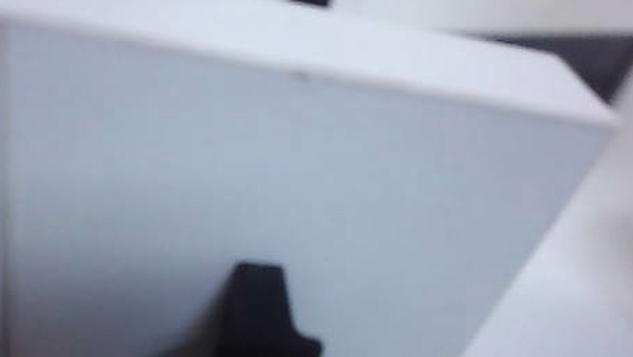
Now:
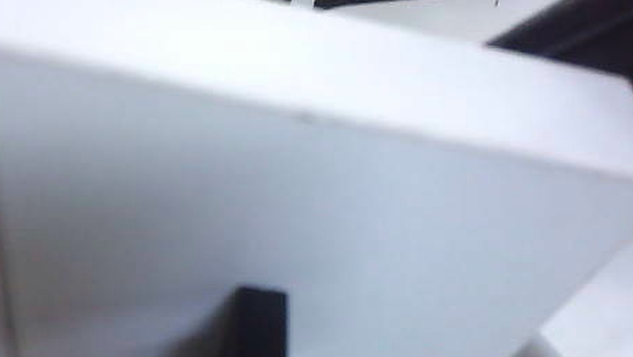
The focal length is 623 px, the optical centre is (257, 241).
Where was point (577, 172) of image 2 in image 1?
moved
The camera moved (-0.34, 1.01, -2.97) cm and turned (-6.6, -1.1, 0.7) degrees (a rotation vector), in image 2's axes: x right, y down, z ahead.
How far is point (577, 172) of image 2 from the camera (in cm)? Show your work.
In image 1: it moved, so can't triangulate
Estimated depth ≈ 6.4 cm
